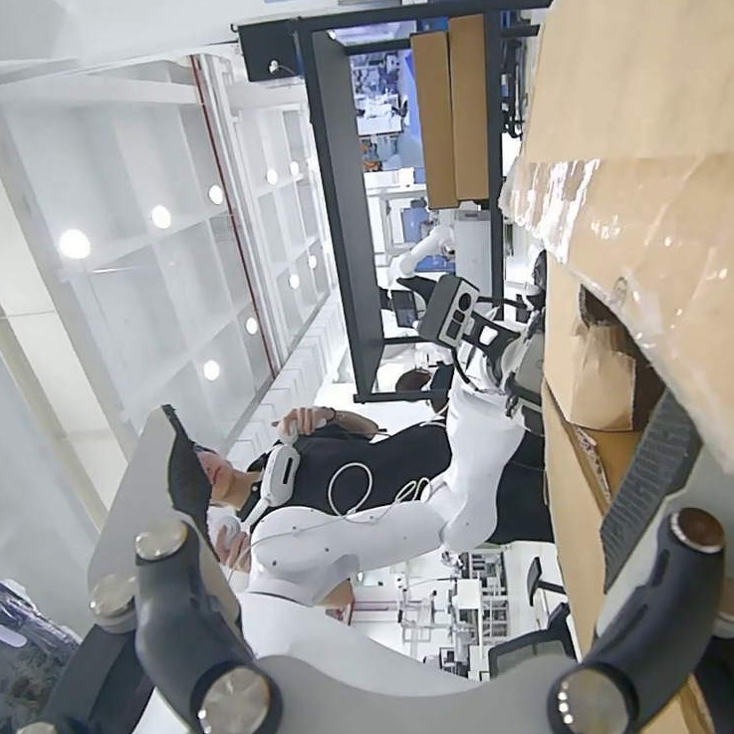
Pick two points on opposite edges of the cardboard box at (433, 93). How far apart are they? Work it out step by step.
True size ≈ 31.5 cm
Opposite edges: (428, 32), (443, 208)
Apparent size = √((443 - 428)² + (208 - 32)²) = 177 px
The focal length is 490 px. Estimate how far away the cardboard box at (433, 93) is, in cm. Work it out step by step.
Depth = focal length · true size / apparent size = 490 · 31.5 / 177 = 87.2 cm
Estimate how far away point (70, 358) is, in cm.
335.9
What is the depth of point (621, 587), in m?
0.079
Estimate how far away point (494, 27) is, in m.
0.817
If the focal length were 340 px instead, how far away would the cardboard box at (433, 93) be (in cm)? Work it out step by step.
Depth = focal length · true size / apparent size = 340 · 31.5 / 177 = 60.5 cm
